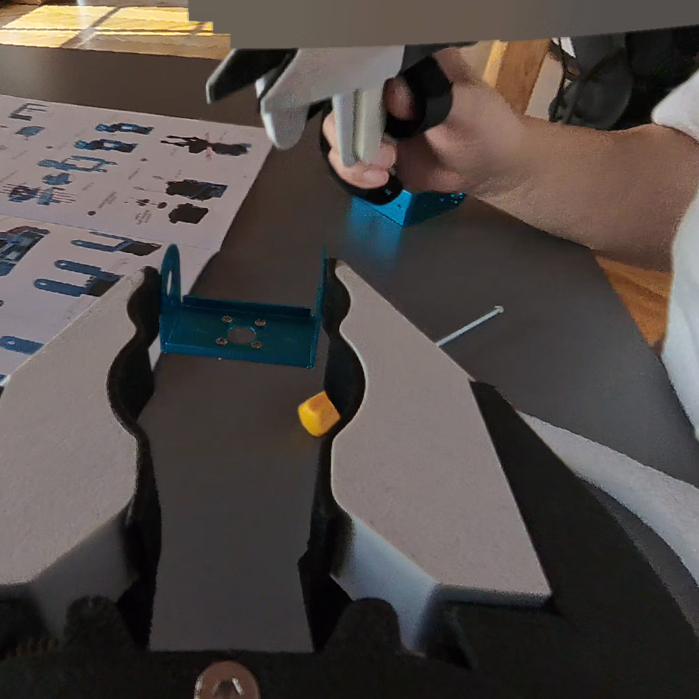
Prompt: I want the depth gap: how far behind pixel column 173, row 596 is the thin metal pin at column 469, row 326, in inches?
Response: 5.1in.

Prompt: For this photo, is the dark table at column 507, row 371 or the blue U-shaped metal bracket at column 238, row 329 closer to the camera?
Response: The blue U-shaped metal bracket.

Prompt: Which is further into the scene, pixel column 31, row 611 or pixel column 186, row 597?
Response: Pixel column 186, row 597.

